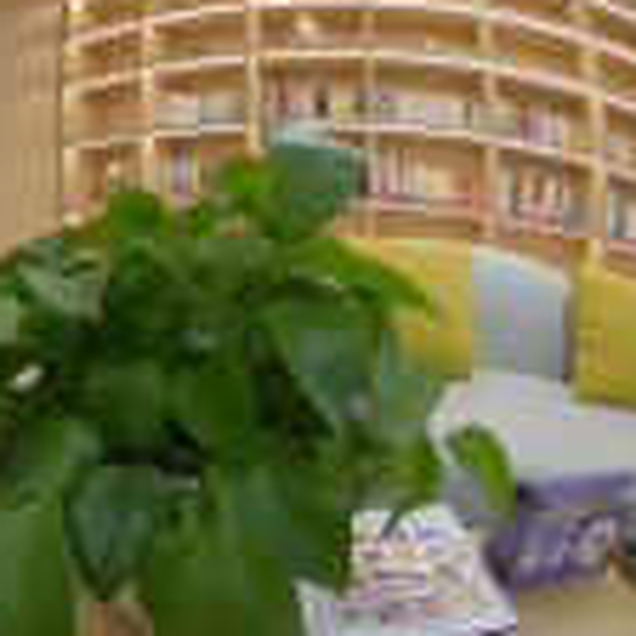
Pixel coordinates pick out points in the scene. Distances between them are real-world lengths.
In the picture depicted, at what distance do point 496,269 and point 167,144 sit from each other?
2.00 meters

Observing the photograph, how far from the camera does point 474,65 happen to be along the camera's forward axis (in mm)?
2057

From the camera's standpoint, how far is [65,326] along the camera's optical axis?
0.26 m

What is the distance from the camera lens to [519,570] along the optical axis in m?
0.41

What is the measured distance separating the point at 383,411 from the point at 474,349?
103.4 centimetres

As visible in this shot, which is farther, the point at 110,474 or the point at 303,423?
the point at 303,423

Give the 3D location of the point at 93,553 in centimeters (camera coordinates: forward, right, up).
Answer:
(21.0, -11.2, -11.6)

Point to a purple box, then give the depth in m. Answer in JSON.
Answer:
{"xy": [559, 530], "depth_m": 0.408}

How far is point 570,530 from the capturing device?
41.1cm

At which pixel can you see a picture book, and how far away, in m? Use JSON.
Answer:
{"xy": [411, 587], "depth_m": 0.391}

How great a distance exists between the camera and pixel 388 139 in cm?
243.6

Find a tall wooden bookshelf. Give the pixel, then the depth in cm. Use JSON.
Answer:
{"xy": [434, 82], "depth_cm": 236.3}

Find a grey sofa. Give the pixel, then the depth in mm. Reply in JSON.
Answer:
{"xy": [559, 394], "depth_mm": 1154}

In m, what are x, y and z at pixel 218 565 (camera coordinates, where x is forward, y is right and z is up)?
(0.185, -0.040, -0.102)

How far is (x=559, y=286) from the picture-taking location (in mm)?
1299

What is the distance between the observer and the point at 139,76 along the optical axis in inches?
90.07

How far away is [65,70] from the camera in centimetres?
228.4

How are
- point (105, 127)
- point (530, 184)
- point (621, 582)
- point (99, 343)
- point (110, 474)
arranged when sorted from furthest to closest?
1. point (105, 127)
2. point (530, 184)
3. point (621, 582)
4. point (99, 343)
5. point (110, 474)

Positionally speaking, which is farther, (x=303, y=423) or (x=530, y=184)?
(x=530, y=184)

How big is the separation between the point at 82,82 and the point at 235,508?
2.83 m

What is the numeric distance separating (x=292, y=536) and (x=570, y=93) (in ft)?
8.60
